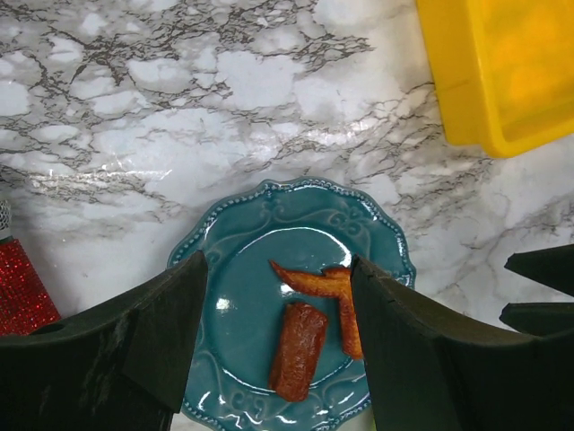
If the fingertips moved straight toward the red microphone and could travel 100 millimetres, would they fall short of it? (Y/N) Y.
The food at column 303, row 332 is the destination. Which way should the red microphone be pushed: left or right? Right.
Robot gripper question: is the teal plate at column 306, row 224 more than 62 millimetres from the fingertips in a straight line? (Y/N) Y.
The teal plate at column 306, row 224 is the goal: which vertical direction on screen gets the food there? Up.
Picture the gripper moving 41 millimetres forward the way it points: would its fingertips end up short of the food? (Y/N) N.
